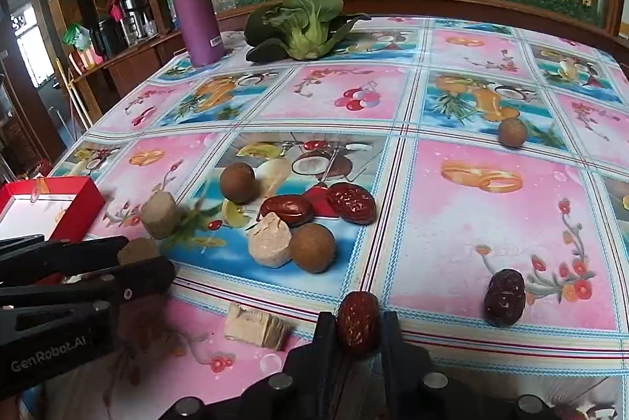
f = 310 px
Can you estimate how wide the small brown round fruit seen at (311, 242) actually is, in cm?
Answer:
around 2.1 cm
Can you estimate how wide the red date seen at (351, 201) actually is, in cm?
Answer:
around 2.0 cm
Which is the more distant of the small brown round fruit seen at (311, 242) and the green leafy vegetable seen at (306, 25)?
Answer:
the green leafy vegetable
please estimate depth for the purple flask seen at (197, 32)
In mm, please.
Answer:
around 367 mm
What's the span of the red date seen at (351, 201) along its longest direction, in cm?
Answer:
around 2.8 cm
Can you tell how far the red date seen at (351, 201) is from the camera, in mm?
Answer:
around 160 mm
